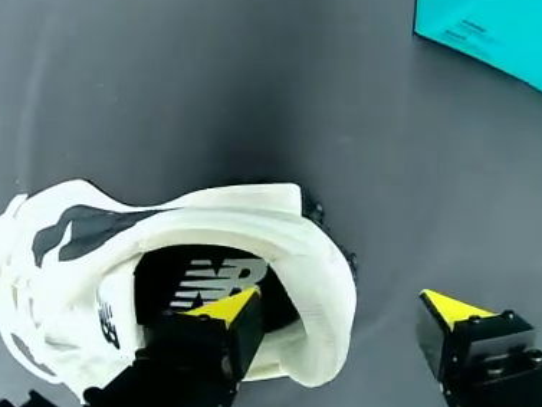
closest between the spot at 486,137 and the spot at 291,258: spot at 291,258
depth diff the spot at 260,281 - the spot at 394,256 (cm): -5
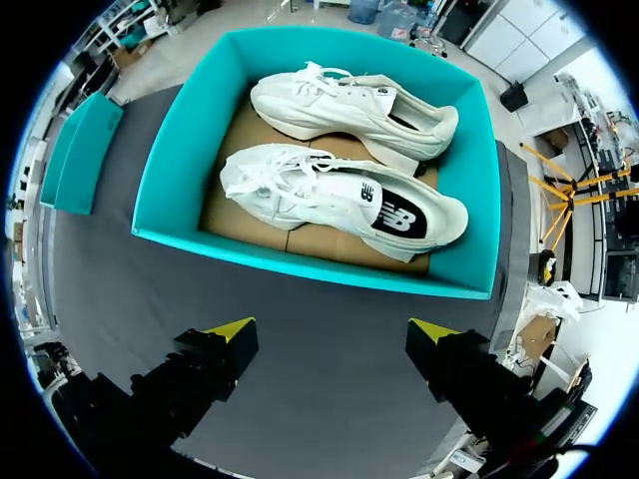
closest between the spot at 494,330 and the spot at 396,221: spot at 396,221
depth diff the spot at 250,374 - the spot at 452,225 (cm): 8
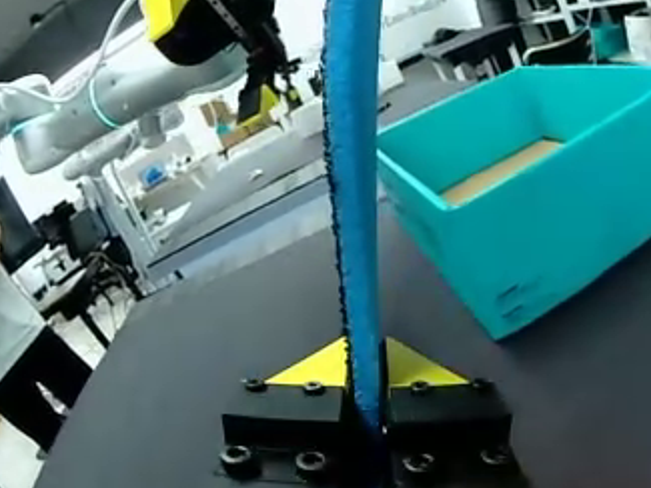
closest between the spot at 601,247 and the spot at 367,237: spot at 367,237
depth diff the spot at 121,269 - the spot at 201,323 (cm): 155
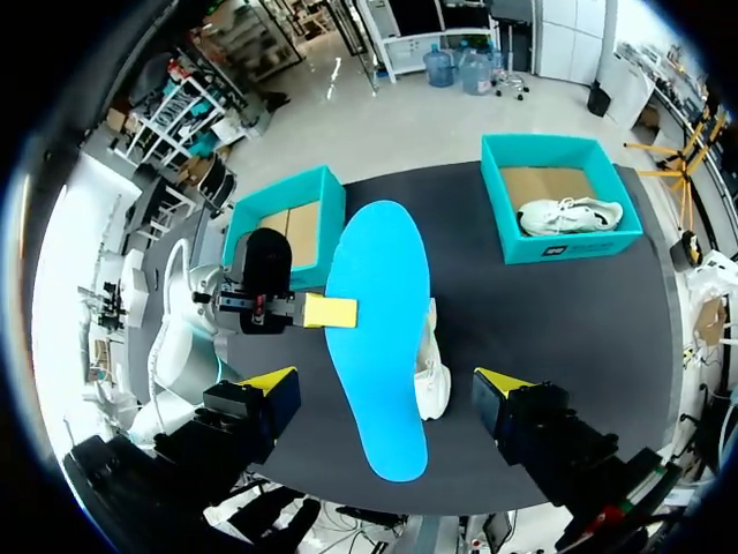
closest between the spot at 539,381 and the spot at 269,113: spot at 539,381
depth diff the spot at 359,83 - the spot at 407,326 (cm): 198
